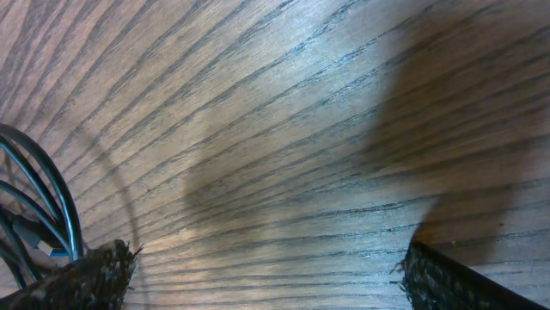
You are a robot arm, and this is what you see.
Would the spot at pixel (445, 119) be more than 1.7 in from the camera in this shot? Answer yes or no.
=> yes
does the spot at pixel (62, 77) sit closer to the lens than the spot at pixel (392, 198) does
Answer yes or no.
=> no
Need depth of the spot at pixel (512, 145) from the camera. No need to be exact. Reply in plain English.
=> 3 in.
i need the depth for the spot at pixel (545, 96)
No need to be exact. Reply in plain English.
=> Maybe 3 in.
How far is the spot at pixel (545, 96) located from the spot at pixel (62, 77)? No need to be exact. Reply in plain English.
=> 7 in
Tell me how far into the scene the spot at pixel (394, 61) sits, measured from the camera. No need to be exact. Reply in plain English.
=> It's about 3 in away.
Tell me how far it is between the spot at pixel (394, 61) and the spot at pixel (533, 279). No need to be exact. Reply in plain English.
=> roughly 3 in
